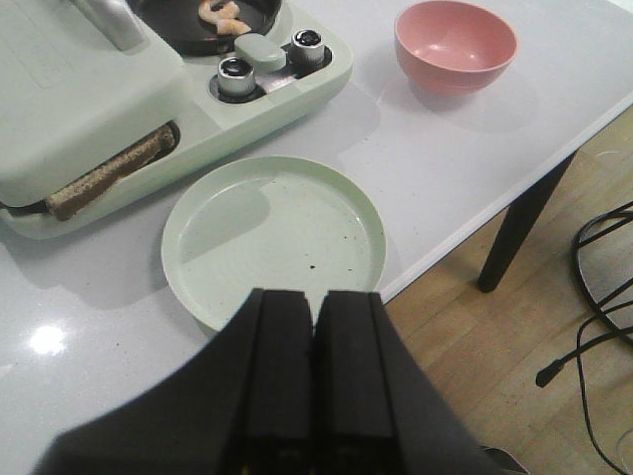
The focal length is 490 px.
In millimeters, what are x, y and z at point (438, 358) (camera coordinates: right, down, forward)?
(296, 290, 1210)

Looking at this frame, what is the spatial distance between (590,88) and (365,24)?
28.4 centimetres

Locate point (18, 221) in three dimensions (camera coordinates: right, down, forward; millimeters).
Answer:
(-215, -12, 358)

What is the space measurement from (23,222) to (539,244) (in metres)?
1.364

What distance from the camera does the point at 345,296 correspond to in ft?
0.363

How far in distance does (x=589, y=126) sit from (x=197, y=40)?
428 millimetres

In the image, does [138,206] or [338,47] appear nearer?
[138,206]

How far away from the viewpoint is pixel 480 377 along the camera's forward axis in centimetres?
119.4

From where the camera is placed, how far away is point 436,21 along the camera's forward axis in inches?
22.29

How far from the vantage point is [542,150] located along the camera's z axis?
0.517 meters

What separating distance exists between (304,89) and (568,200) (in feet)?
4.334

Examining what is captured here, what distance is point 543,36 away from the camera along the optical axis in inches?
25.11

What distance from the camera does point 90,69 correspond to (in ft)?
1.195

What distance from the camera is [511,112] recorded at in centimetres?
54.8

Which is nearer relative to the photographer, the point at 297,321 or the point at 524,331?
the point at 297,321

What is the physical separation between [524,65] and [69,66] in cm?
50.4

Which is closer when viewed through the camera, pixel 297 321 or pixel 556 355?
pixel 297 321

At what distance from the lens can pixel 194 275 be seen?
40.3 centimetres

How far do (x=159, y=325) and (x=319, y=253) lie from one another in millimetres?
140

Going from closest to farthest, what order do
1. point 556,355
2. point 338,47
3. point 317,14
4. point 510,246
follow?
point 338,47, point 317,14, point 510,246, point 556,355

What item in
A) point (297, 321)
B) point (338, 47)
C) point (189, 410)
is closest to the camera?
point (189, 410)

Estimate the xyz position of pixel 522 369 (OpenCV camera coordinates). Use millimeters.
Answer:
(497, 316, 1214)

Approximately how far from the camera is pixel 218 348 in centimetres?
8.8
